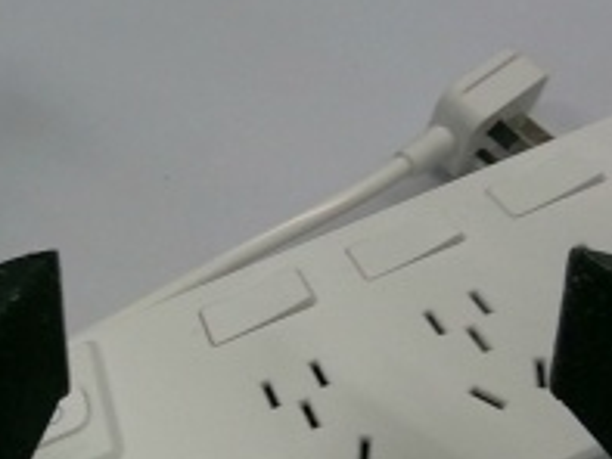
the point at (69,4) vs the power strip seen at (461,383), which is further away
the point at (69,4)
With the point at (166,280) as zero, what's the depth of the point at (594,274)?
-131 mm
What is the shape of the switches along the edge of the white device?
The switches are rectangular.
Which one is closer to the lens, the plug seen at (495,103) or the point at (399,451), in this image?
the point at (399,451)
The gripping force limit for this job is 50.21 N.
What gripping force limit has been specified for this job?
The specified gripping force limit is 50.21 N.
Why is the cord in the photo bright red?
The cord is white, not red.
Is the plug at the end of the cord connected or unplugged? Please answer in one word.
Unplugged
